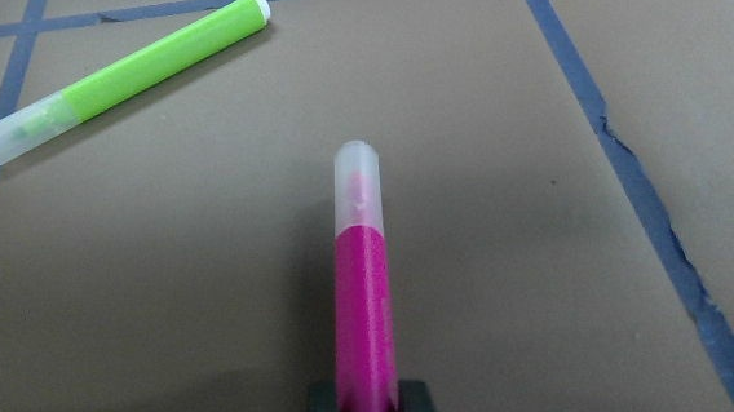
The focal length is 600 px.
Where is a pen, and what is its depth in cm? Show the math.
Pixel: (31, 125)
Opposite edges: (118, 60), (135, 94)
Size in the image = √((135 - 118)² + (94 - 60)²) = 38 px
Actual size ≈ 1.5 cm
Depth = focal length · actual size / size in the image = 600 · 1.5 / 38 = 23.7 cm
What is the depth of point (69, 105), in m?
0.241
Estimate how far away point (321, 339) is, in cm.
18.5
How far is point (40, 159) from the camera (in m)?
0.241
